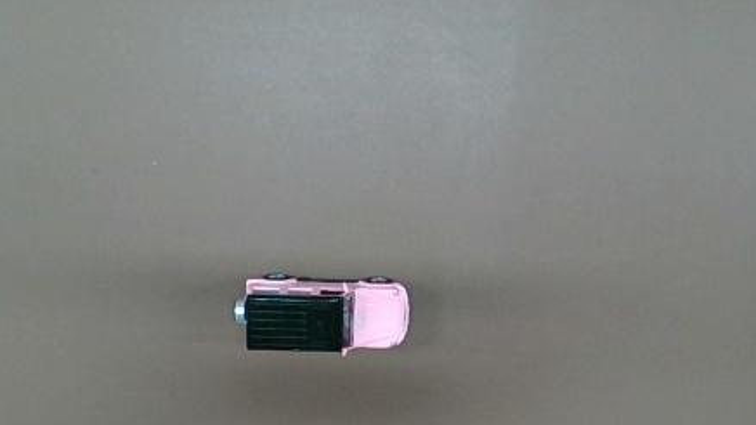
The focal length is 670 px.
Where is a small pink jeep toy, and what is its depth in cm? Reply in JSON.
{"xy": [286, 313], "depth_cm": 48.7}
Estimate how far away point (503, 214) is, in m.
0.528
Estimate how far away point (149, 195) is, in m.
0.523
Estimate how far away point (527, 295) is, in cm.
54.0
